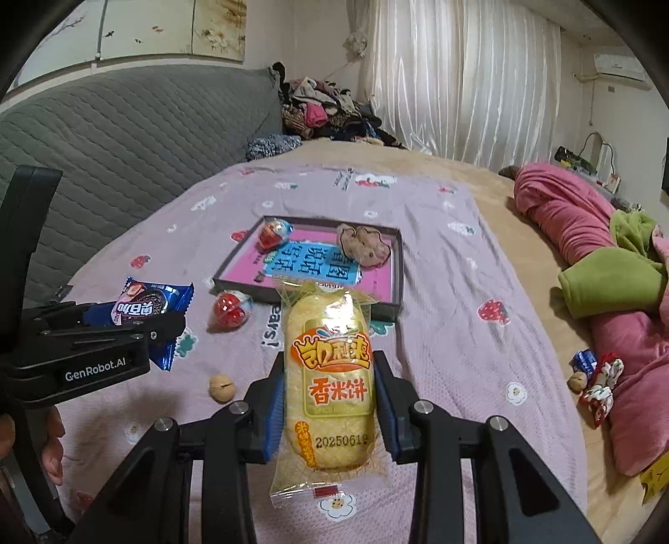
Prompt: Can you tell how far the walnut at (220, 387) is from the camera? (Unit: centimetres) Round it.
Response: 25 centimetres

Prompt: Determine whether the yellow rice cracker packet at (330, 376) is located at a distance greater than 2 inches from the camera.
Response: yes

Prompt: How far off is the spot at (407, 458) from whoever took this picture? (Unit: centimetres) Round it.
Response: 6 centimetres

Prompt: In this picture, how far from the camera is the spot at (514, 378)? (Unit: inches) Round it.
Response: 11 inches

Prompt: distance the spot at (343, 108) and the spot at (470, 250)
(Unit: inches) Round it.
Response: 70 inches

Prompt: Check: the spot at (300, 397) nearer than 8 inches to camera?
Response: yes

